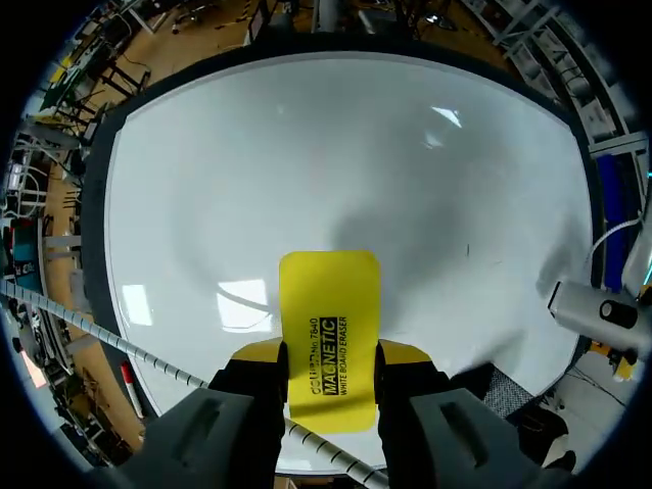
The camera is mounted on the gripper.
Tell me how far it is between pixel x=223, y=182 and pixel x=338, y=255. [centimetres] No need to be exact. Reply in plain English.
The distance is about 15 centimeters.
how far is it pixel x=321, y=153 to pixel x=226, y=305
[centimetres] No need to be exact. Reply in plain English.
Close to 17 centimeters.
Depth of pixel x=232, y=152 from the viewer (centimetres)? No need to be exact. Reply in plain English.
Maybe 18 centimeters.
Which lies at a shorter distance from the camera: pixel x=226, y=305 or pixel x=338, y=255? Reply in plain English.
Pixel x=338, y=255, I think.
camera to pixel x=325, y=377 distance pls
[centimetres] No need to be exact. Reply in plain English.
I'd estimate 9 centimeters.
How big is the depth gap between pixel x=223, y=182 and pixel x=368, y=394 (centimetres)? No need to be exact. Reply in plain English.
I'd say 9 centimeters.
